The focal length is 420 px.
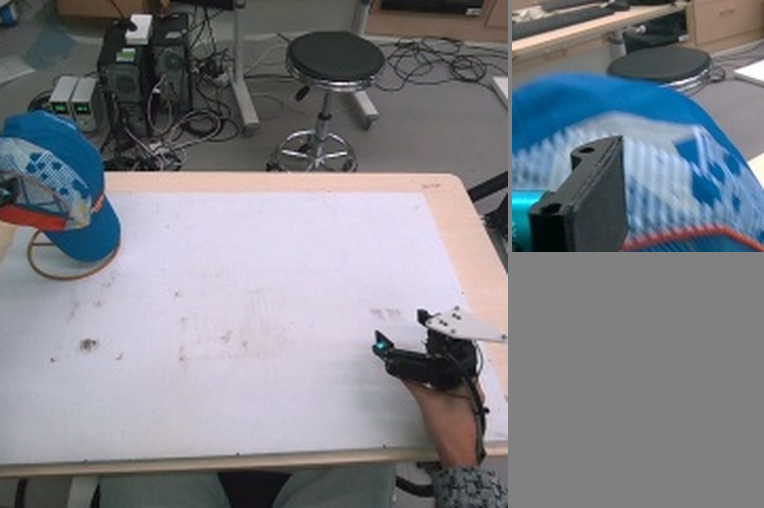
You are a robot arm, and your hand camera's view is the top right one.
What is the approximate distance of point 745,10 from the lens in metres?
3.125

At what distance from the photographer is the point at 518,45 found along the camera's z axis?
1.353 meters

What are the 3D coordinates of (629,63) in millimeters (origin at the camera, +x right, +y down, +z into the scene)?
(-20, -189, 1304)

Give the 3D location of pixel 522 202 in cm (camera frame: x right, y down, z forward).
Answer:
(-2.1, 1.5, 8.3)

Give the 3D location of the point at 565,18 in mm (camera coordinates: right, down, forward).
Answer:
(-244, -373, 1546)

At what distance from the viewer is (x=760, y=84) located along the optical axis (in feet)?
7.995

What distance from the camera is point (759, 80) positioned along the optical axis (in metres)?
2.454

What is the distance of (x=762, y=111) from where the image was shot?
2.135 metres

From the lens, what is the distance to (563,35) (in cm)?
139.8

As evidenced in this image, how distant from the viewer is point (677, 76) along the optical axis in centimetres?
116.4

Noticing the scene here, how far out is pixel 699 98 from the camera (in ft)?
7.873

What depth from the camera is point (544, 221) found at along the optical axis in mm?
71
